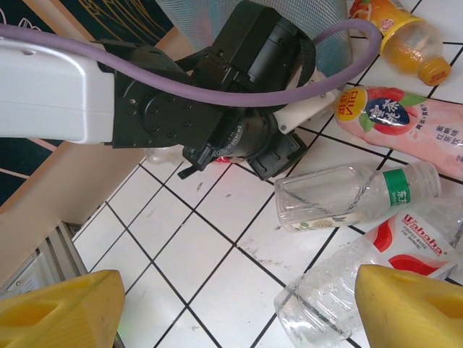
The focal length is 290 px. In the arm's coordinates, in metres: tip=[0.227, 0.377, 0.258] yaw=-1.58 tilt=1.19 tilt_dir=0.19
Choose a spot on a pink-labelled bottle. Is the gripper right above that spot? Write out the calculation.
Pink-labelled bottle: pixel (420, 241)
Spot straight below the gripper: below the picture
Error right in the picture ~ 0.082 m
Error up in the picture ~ 0.073 m
Picture right, in the arm's axes = (cos(yaw), sin(yaw)) = (cos(-1.58), sin(-1.58)) = (-0.009, -1.000)
Picture up, in the arm's axes = (-sin(yaw), cos(yaw)) = (1.000, -0.009)
Move = error right * picture right + error up * picture up = 0.082 * (-0.009, -1.000) + 0.073 * (1.000, -0.009) = (0.072, -0.083) m
Goal = tip + move = (0.227, 0.377) + (0.072, -0.083) = (0.299, 0.294) m
Length of the move = sqrt(0.072**2 + (-0.083)**2) = 0.110 m
Lined up (within 0.02 m)? 0.110 >= 0.02, so no
